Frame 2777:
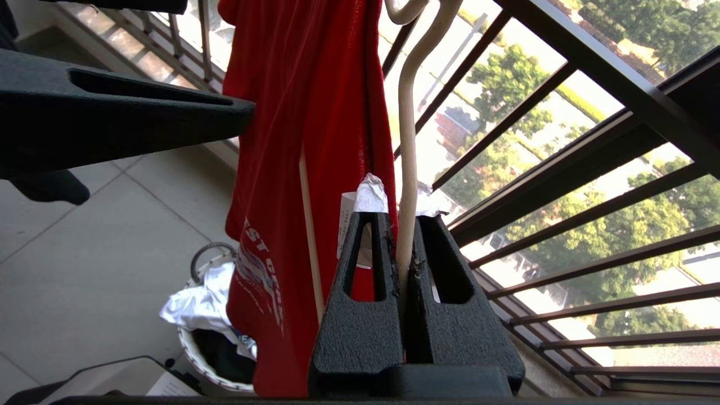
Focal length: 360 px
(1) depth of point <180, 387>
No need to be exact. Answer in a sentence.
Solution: It's about 917 mm away.
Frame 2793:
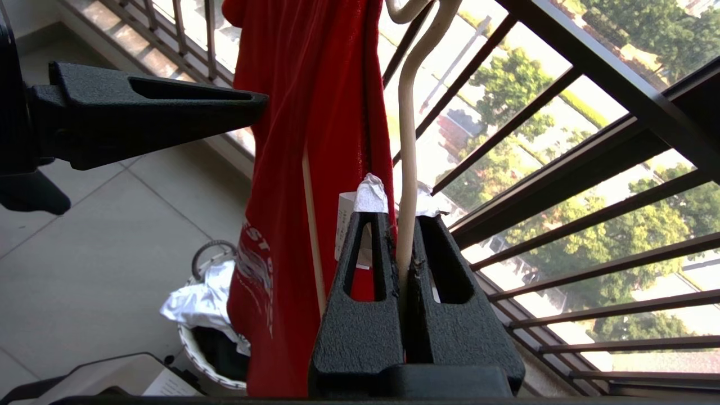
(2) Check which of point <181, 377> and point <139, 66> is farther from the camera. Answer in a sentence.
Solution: Point <139, 66> is the farther one.
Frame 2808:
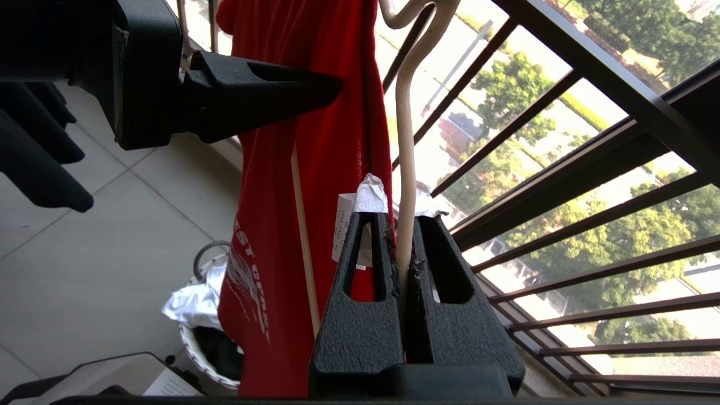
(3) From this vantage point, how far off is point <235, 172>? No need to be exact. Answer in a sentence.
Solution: It's about 1431 mm away.
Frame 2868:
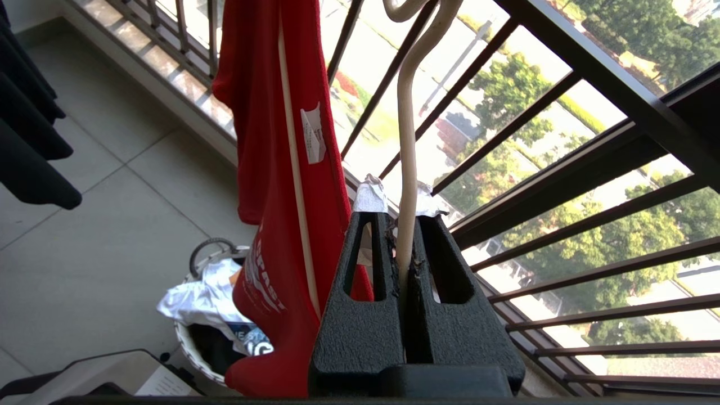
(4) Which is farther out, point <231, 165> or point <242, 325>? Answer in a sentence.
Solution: Point <231, 165> sits farther back.
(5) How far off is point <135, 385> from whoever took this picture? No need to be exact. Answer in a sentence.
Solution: The camera is 854 mm from point <135, 385>.
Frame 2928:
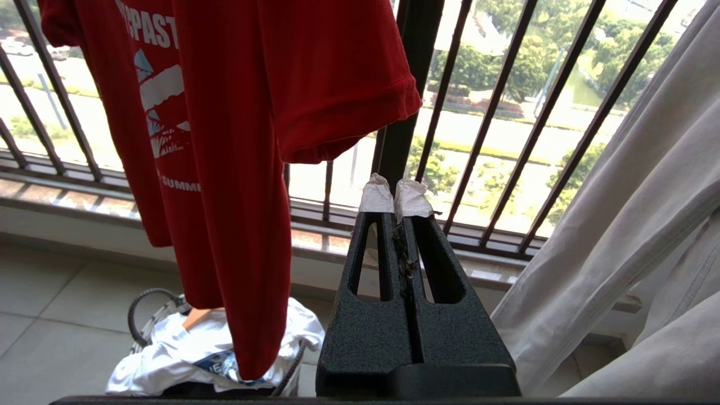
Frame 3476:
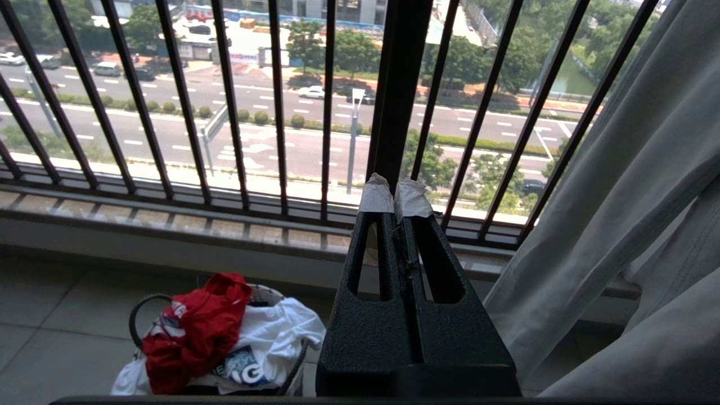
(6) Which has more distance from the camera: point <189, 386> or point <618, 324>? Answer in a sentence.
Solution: Point <618, 324>, it's more distant.
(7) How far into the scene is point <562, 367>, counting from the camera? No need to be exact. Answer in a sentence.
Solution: Its depth is about 1149 mm.
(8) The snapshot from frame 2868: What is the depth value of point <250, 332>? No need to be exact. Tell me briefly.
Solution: Roughly 899 mm from the viewpoint.
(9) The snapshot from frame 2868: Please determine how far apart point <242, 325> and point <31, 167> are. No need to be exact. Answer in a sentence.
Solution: I get 544 mm.
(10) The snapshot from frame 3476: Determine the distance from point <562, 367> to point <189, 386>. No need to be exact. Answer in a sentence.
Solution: My estimate is 1089 mm.
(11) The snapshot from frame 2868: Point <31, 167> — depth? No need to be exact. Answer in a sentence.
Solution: It's 676 mm away.
